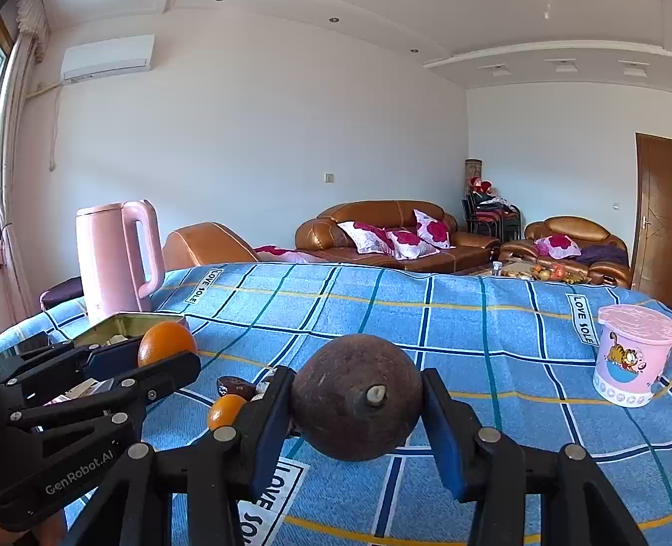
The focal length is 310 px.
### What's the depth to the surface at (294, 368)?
approximately 31.6 centimeters

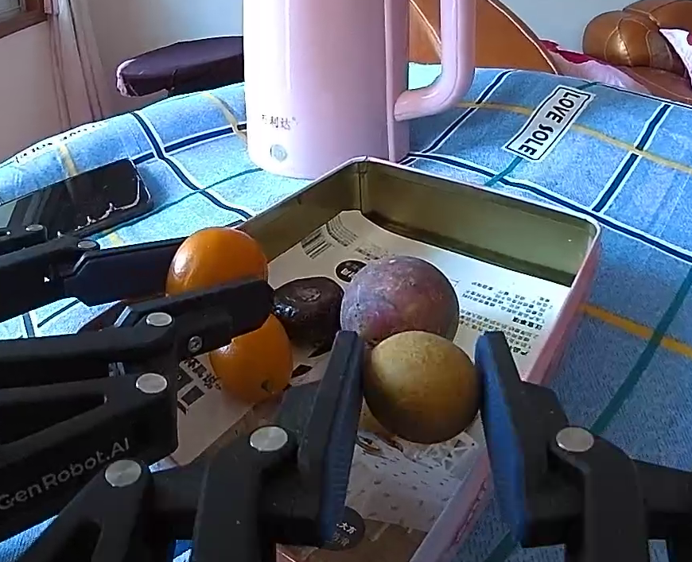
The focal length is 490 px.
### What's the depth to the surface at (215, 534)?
approximately 6.2 centimeters

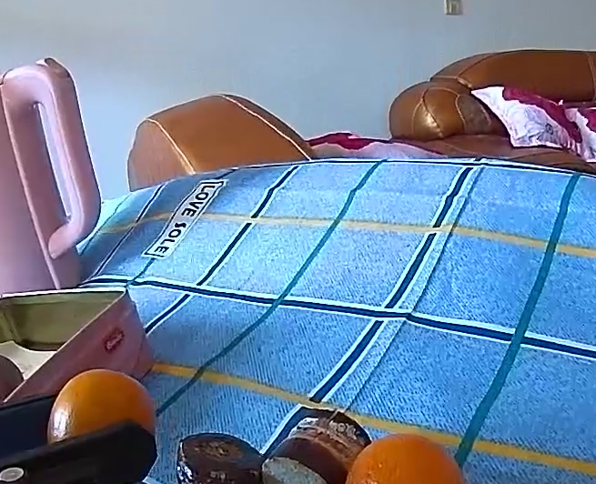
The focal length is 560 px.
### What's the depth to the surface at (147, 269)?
approximately 45.5 centimeters

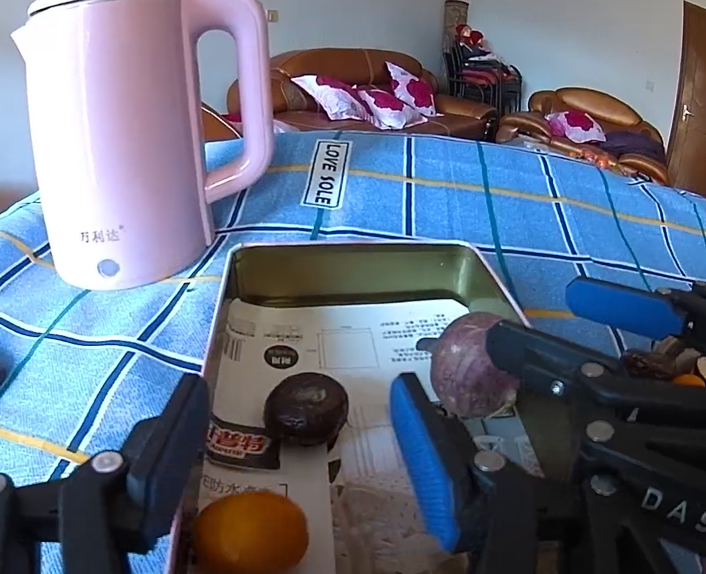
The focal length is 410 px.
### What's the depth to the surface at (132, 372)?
approximately 18.7 centimeters

